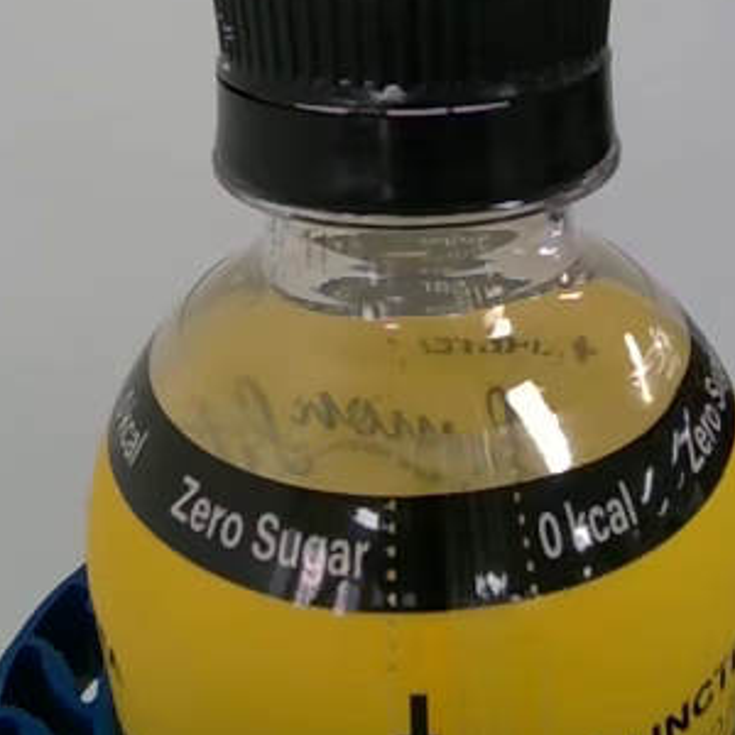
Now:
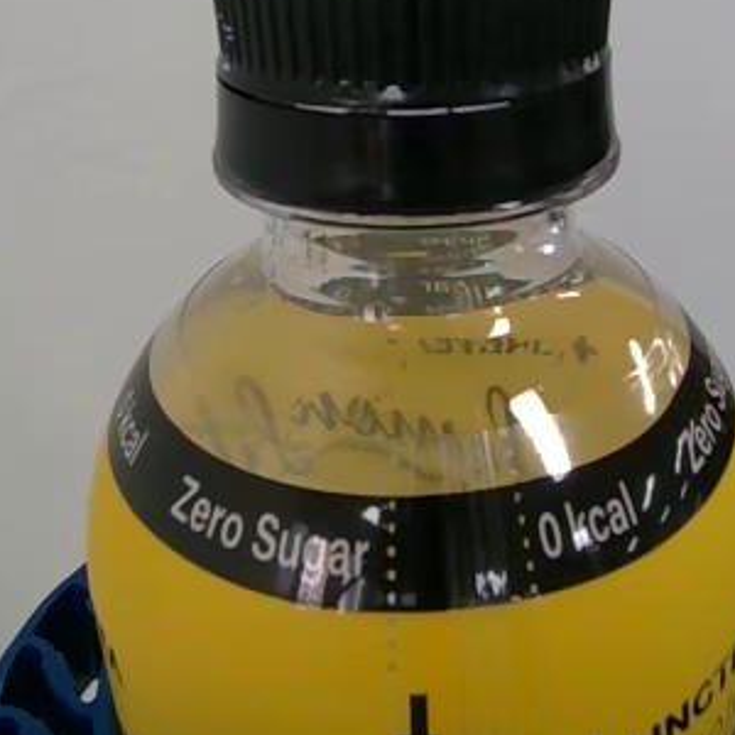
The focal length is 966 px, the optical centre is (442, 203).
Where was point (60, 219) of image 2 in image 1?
[172, 194]
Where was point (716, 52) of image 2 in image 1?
[636, 51]
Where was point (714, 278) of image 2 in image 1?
[645, 226]
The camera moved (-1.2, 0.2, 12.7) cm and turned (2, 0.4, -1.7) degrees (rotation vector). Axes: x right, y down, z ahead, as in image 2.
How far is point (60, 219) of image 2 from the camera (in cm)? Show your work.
In image 1: (172, 194)
Lens distortion: small
With the camera's turn undone = (172, 194) rotated by (-2, -0.4, 1.7) degrees = (165, 220)
Shift in x = 165 − 60 = 105 px
Pixels from centre = 165 − 442 = -277 px
Depth = (focal length × move right − pixels from centre × move ahead) / shift = (966 × (-1.2) − (-277) × 12.7) / 105 = (-1159.2 − (-3517.9)) / 105 = 2358.7 / 105 = 22.5 cm
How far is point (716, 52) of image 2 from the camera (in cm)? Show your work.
In image 1: (636, 51)
Lens distortion: small
With the camera's turn undone = (636, 51) rotated by (-2, -0.4, 1.7) degrees = (632, 91)
Shift in x = 632 − 716 = -84 px
Pixels from centre = 632 − 442 = 190 px
Depth = (focal length × move right − pixels from centre × move ahead) / shift = (966 × (-1.2) − 190 × 12.7) / (-84) = (-1159.2 − 2413) / (-84) = -3572.2 / (-84) = 42.5 cm
